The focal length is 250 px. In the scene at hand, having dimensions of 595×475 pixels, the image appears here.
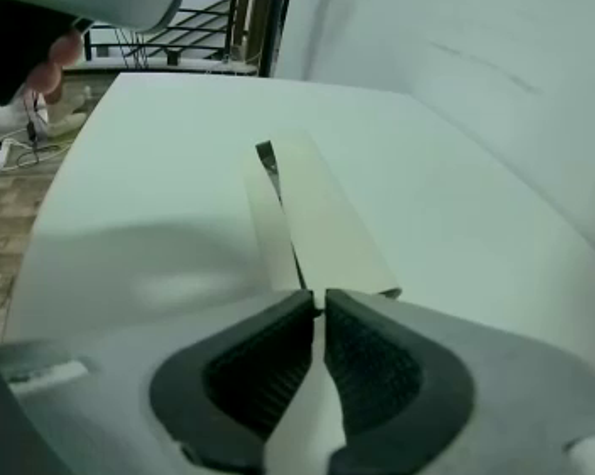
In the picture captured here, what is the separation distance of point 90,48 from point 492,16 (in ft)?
12.908

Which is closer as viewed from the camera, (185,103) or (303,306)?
(303,306)

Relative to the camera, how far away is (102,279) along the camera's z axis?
0.146 m

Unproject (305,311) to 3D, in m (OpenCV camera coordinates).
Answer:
(0.003, 0.030, 0.107)

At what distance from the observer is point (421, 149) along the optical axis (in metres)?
0.340

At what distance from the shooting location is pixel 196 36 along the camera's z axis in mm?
2431

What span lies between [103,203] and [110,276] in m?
0.067

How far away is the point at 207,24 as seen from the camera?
2339 mm

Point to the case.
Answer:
[305, 208]

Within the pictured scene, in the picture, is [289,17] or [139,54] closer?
[289,17]

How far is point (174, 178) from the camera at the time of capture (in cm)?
21.2

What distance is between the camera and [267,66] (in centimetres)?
93.4

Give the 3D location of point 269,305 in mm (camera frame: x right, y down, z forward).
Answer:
(-11, 27, 104)

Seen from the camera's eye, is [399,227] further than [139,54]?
No

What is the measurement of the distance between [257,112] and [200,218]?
0.652 feet

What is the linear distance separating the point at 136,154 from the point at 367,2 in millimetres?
846

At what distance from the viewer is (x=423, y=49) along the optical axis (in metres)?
0.457

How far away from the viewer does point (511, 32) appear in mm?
269
